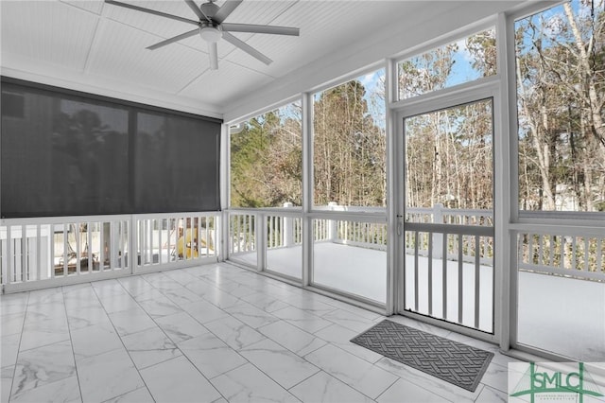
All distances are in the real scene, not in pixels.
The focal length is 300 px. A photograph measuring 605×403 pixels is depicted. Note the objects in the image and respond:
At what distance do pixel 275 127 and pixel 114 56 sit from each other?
7.15ft

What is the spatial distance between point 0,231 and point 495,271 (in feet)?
17.8

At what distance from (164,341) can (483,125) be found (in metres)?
3.17

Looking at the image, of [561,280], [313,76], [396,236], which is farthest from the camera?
[313,76]

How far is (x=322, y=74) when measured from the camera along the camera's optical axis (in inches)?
141

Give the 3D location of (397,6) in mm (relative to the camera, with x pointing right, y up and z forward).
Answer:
(815, 1675, 2580)

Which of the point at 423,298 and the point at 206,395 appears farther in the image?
the point at 423,298

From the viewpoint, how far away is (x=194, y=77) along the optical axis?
4109 millimetres

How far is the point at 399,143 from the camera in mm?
2975

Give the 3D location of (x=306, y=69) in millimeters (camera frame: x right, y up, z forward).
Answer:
(53, 1650, 3762)

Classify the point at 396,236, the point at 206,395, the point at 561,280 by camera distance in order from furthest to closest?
the point at 396,236 → the point at 561,280 → the point at 206,395

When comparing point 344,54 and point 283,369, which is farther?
point 344,54

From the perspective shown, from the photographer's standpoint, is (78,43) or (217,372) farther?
(78,43)

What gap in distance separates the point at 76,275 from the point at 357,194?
394 cm

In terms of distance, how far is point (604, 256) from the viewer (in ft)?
6.91

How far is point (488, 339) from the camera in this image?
7.83 feet

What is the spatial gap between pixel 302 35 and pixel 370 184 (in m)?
1.72

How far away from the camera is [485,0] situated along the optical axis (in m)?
2.28

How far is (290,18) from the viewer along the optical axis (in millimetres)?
2787

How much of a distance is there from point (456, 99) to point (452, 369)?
211cm

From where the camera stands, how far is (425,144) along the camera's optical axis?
288cm

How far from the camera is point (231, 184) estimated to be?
219 inches

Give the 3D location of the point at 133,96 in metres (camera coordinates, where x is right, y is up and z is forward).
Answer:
(-2.53, 1.58, 4.50)
